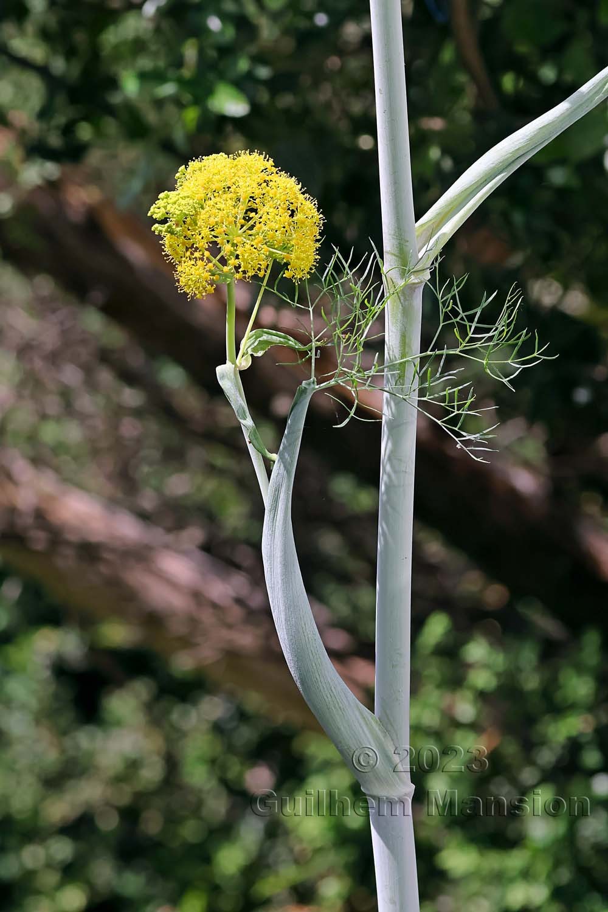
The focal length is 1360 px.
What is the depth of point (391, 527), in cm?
60.8
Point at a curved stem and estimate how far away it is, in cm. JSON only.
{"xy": [253, 314], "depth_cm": 59.3}
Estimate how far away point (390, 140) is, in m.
0.611
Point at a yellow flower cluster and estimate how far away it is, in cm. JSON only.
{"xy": [236, 222], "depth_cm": 59.6}
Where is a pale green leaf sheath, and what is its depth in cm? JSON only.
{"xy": [305, 636], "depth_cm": 59.4}
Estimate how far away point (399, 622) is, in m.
0.610
